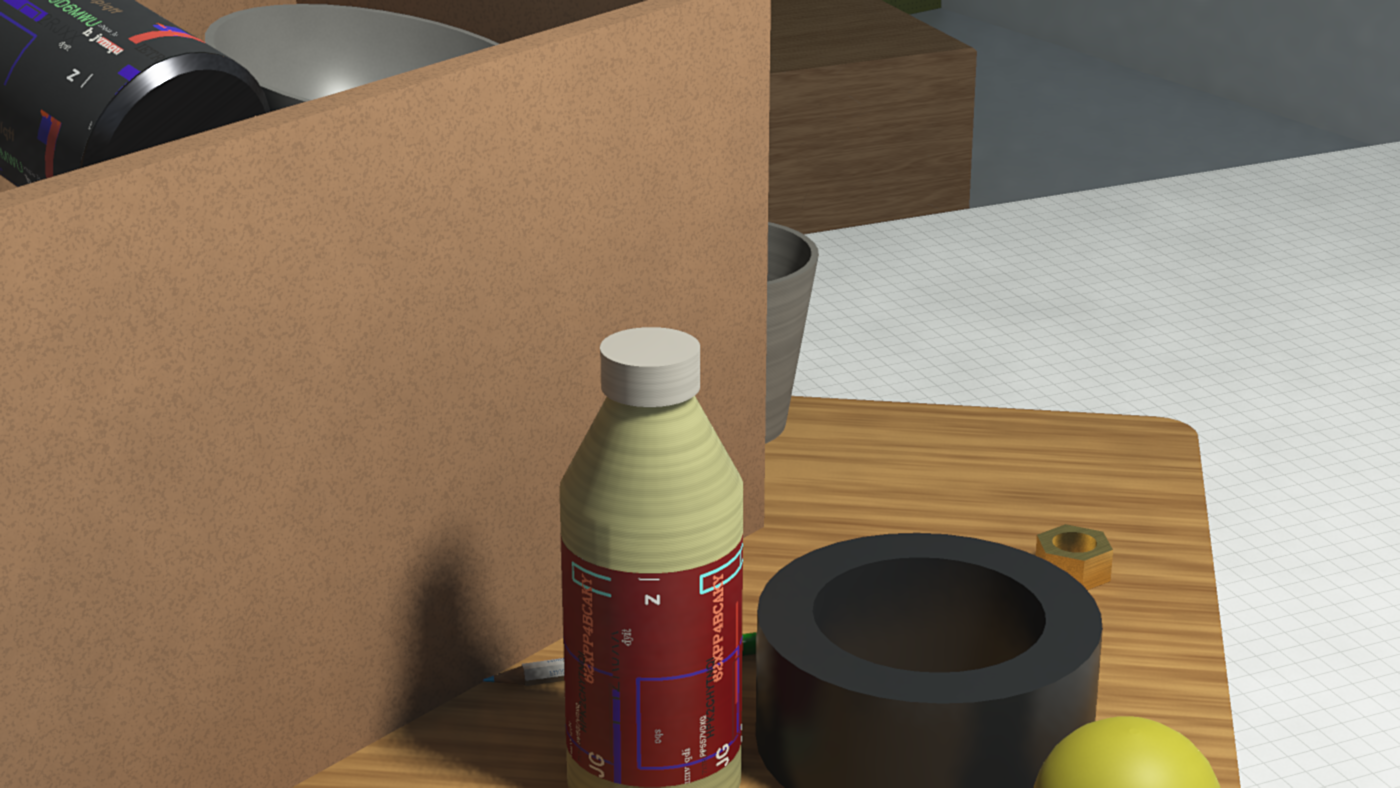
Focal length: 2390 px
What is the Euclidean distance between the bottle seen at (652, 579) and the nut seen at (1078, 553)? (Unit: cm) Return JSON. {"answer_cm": 23.3}
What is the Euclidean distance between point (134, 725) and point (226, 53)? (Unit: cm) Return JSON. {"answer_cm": 27.0}
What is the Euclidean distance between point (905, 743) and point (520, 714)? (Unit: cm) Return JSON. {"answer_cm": 14.6}
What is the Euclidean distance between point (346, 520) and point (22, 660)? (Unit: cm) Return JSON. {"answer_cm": 12.1}
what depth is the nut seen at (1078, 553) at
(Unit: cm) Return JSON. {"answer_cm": 89.1}
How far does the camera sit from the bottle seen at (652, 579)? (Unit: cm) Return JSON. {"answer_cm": 71.7}
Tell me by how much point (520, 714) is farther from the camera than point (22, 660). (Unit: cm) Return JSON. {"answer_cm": 13.9}
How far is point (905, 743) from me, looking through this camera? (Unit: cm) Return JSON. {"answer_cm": 73.8}
